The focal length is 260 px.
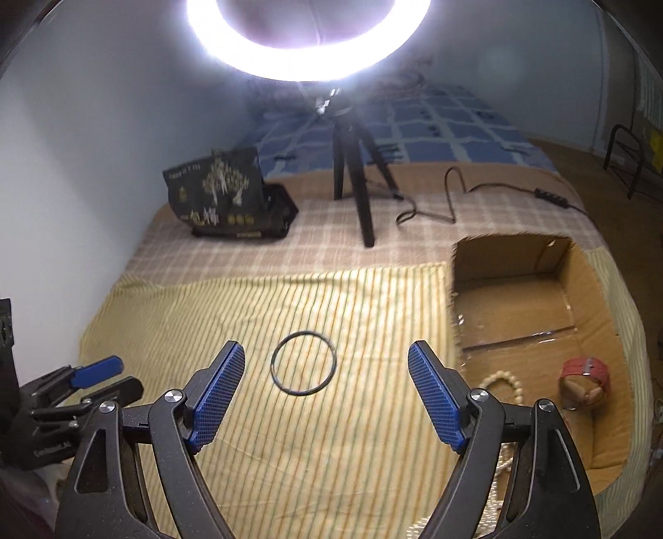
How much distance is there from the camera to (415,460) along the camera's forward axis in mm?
164

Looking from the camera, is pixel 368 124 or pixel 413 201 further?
pixel 368 124

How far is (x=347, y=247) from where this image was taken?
0.340 metres

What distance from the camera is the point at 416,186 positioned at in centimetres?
39.1

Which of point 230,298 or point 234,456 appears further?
point 230,298

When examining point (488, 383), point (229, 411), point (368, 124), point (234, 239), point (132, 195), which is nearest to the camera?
point (488, 383)

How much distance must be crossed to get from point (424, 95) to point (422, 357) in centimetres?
114.0

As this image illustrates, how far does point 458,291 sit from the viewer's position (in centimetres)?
24.7

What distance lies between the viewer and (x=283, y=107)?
88.1 centimetres

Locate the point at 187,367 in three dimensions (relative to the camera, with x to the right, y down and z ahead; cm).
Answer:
(-17.5, 11.6, 27.2)

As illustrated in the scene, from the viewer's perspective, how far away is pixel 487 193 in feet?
1.127

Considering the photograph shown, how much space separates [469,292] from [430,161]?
0.344 metres

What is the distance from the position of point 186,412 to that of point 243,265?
1.025 feet

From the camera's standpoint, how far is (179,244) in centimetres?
45.1

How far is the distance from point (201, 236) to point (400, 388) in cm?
42.6

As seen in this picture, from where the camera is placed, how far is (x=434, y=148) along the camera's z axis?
0.500 meters

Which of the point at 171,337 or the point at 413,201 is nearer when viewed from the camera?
the point at 171,337

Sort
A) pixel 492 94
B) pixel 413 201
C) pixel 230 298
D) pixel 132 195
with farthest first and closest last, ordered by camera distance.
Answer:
pixel 492 94
pixel 132 195
pixel 413 201
pixel 230 298

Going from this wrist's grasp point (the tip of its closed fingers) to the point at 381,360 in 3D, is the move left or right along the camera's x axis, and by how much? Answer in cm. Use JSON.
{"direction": "right", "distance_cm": 5.2}

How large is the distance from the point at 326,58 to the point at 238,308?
1.038ft

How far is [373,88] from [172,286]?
37.78 inches

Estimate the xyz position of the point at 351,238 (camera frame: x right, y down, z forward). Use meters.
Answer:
(0.034, -0.052, 0.349)

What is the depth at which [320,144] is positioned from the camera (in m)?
0.619

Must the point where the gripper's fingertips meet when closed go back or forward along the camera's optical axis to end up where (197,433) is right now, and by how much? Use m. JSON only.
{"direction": "back", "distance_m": 0.067}

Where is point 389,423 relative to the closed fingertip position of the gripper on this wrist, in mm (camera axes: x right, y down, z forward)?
(54, 93, 63)

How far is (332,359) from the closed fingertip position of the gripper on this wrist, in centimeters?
12.5

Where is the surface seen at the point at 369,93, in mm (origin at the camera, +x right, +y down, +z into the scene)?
(170, -712, 804)
